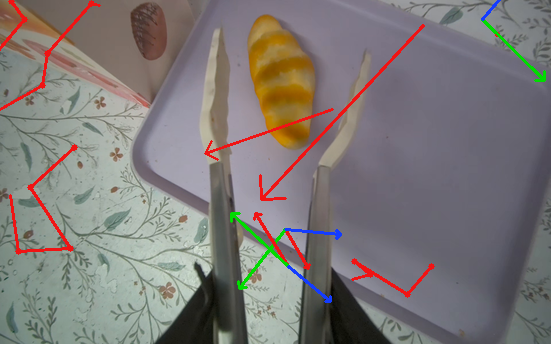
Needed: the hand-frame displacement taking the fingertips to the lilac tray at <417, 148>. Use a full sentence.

Getting the fingertips onto the lilac tray at <417, 148> requires moving 0.149 metres to the right, 0.015 metres up and 0.121 metres forward.

